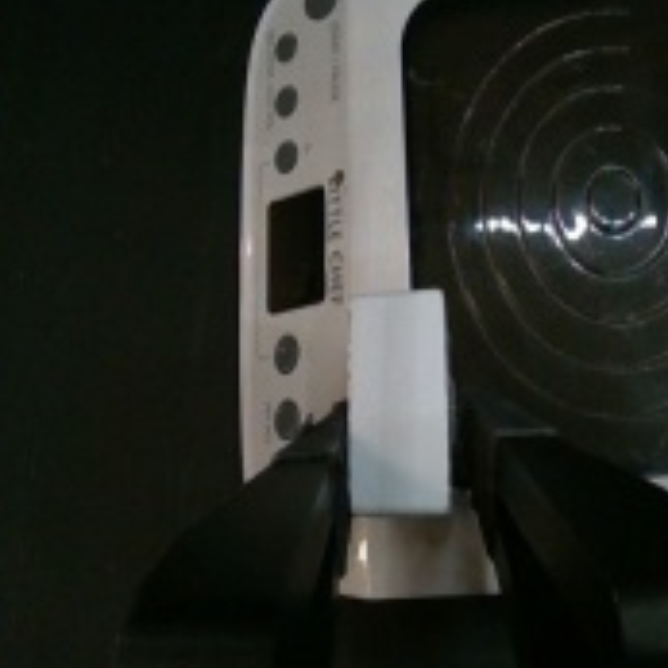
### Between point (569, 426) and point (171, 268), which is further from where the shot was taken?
Point (171, 268).

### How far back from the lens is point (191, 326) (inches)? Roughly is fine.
Around 8 inches.

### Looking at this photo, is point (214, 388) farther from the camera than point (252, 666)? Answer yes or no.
Yes.

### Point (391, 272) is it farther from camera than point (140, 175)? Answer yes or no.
No.

